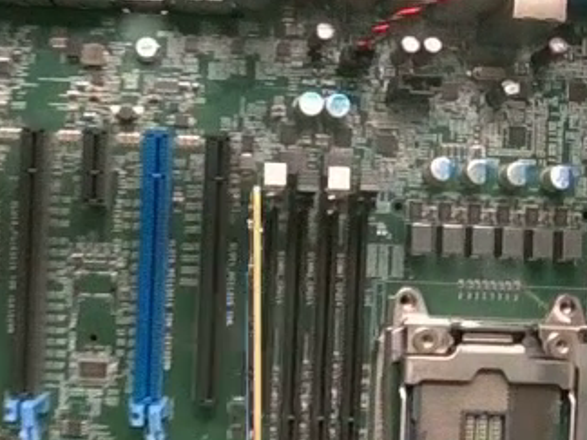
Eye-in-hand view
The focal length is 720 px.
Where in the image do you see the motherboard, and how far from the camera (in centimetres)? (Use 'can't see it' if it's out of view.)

column 86, row 125, 23.9 centimeters

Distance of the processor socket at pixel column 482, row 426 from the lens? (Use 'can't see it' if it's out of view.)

25.2 centimeters.

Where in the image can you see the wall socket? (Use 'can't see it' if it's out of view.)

can't see it

